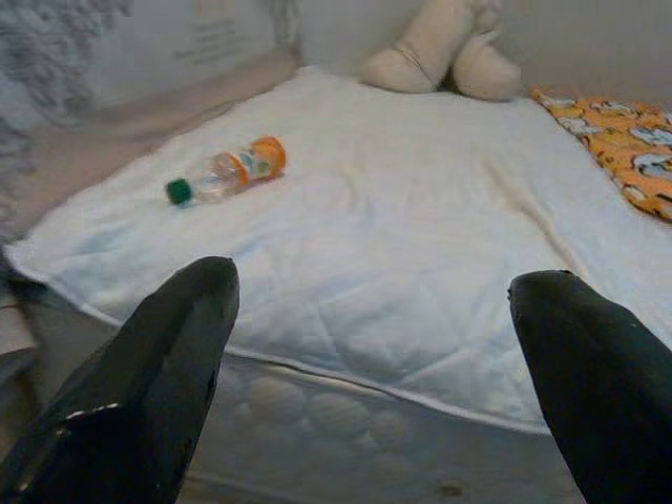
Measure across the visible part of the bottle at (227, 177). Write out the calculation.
Actual size ≈ 5.5 cm
Opposite edges: (219, 154), (233, 193)
Size in pixels = sqrt((233 - 219)^2 + (193 - 154)^2) = 41 px
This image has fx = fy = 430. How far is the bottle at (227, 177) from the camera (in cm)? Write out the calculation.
Distance = focal length * actual size / size in pixels = 430 * 5.5 / 41 = 57.7 cm
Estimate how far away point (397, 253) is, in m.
0.499
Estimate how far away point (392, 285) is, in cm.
45.6
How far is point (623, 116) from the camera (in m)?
1.174
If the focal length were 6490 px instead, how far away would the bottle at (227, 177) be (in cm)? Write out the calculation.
Distance = focal length * actual size / size in pixels = 6490 * 5.5 / 41 = 870.6 cm
